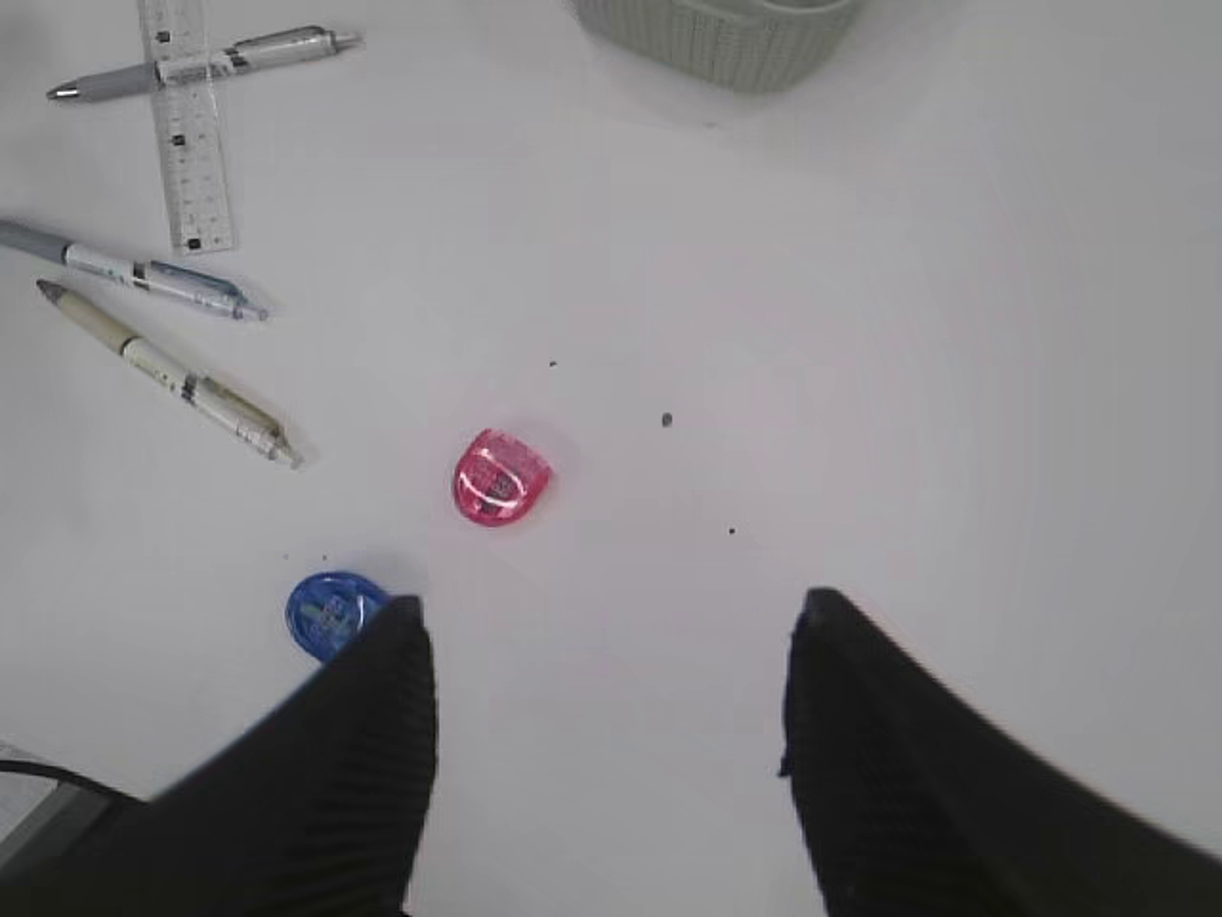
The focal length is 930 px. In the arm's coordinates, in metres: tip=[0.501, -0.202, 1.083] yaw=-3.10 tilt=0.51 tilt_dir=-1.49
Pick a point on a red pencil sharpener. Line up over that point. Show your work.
Red pencil sharpener: pixel (503, 476)
Where the gripper would land: (609, 532)
Offset right in the picture ≈ -0.045 m
Offset up in the picture ≈ 0.025 m
Picture right, in the arm's axes = (cos(yaw), sin(yaw)) = (cos(-3.10), sin(-3.10)) = (-0.999, -0.042)
Picture up, in the arm's axes = (-sin(yaw), cos(yaw)) = (0.042, -0.999)
Move = offset right × picture right + offset up × picture up = -0.045 × (-0.999, -0.042) + 0.025 × (0.042, -0.999) = (0.046, -0.023) m
Goal = tip + move = (0.501, -0.202) + (0.046, -0.023) = (0.547, -0.225) m
Length of the move = √(0.046² + (-0.023)²) = 0.051 m
Lined up to begin with (within 0.02 m)? 0.051 ≥ 0.02, so no
